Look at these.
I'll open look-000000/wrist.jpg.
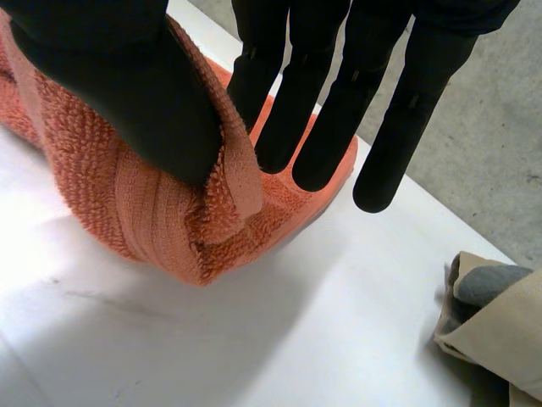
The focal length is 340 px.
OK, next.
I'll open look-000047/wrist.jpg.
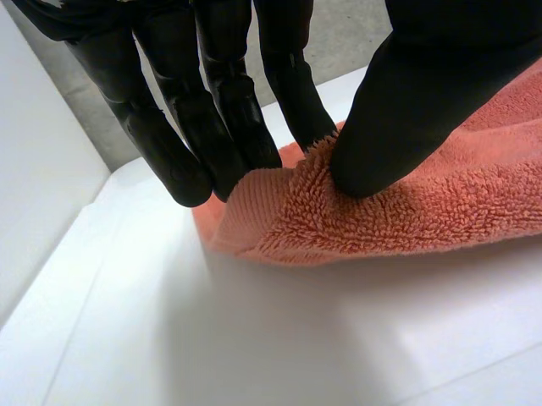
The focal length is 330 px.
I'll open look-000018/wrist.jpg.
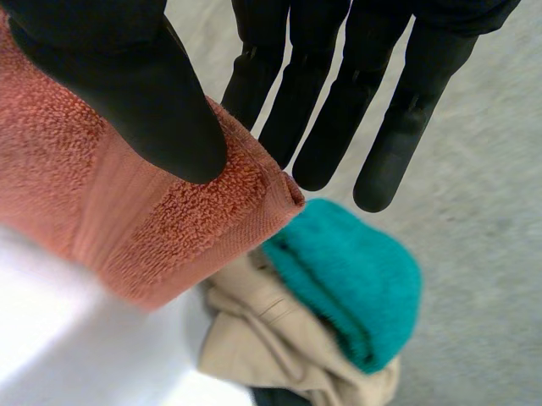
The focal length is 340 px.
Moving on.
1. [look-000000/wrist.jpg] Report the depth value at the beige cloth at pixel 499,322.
About 157 mm
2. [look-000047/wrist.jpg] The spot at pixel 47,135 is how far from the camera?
About 426 mm
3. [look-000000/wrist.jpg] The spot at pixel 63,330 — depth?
About 123 mm
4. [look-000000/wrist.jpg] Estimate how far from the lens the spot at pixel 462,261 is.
About 284 mm
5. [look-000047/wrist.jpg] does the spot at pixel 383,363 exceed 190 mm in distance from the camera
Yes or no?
No
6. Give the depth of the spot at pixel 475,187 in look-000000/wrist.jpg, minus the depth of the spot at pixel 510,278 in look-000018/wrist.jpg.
-127 mm
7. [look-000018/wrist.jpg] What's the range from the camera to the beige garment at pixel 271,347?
About 332 mm
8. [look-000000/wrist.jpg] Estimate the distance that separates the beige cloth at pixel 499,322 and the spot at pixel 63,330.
About 189 mm
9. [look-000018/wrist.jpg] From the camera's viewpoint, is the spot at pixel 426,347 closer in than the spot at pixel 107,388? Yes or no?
No
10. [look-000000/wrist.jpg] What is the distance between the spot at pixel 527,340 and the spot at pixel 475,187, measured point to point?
About 388 mm
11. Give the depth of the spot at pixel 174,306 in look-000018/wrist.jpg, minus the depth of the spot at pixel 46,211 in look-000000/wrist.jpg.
226 mm
